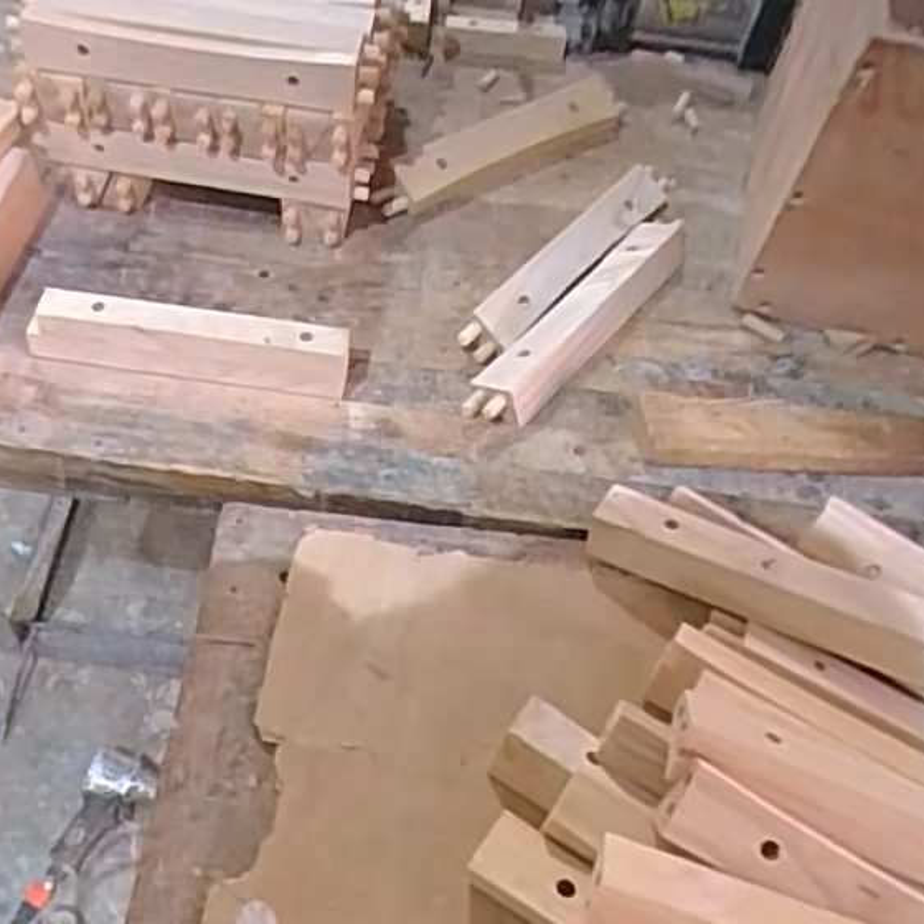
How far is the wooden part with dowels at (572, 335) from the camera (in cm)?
75.7
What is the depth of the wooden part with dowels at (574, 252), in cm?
79.3
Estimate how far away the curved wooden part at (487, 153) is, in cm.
87.8
